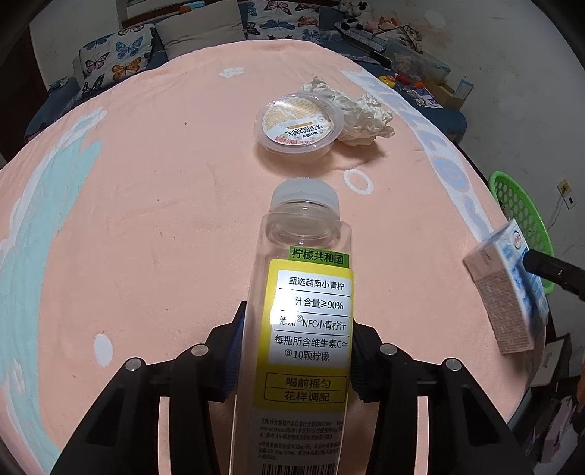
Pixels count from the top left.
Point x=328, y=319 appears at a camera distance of 0.076 m.
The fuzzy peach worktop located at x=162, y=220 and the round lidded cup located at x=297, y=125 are 0.121 m apart.
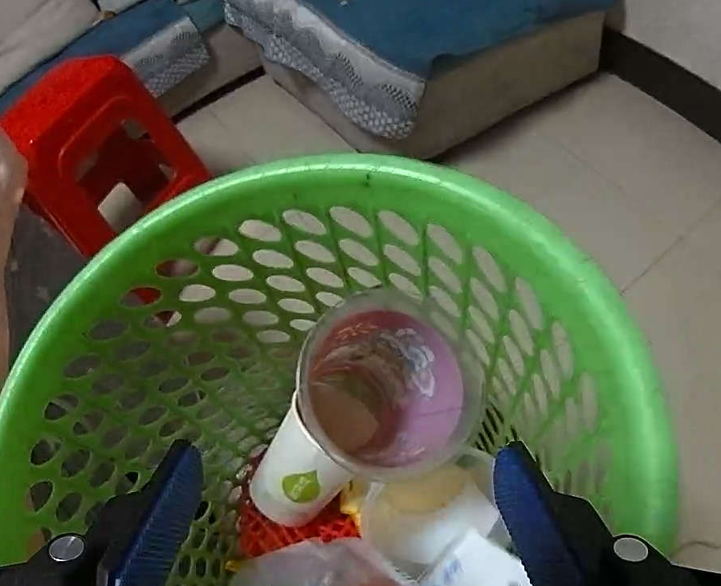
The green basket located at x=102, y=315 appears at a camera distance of 0.222 m.
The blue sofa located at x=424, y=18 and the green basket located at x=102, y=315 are 0.872 m apart.
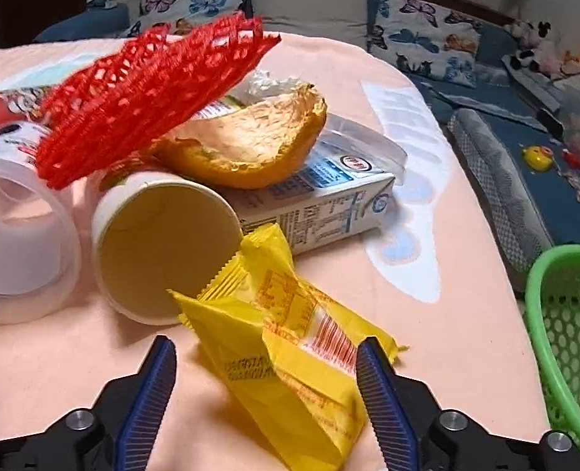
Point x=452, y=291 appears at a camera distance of 0.218 m.
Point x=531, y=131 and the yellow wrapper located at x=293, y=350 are 1.708 m apart.
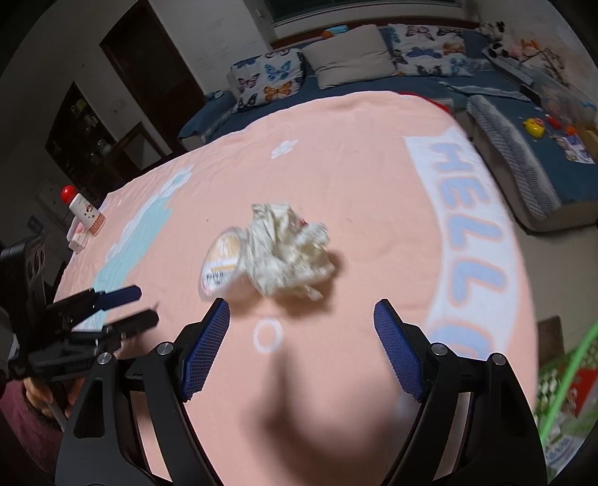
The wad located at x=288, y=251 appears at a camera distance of 0.157 m.
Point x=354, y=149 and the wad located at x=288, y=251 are 0.182 m apart.
